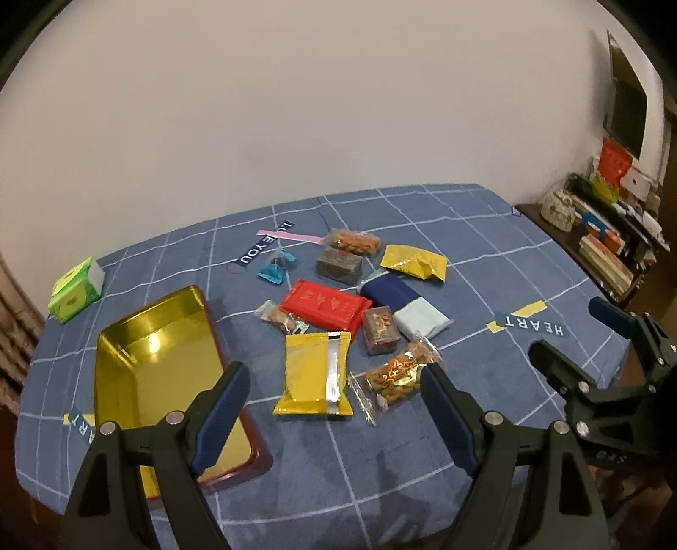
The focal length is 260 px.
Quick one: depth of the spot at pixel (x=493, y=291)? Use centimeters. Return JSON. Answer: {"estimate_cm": 33.5}
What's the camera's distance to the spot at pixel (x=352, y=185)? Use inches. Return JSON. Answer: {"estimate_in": 22.0}
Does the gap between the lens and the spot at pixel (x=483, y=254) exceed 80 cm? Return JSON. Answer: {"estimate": false}
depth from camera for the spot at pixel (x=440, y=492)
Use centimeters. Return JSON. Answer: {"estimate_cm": 16.6}
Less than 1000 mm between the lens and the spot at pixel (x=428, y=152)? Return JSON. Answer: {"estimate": true}
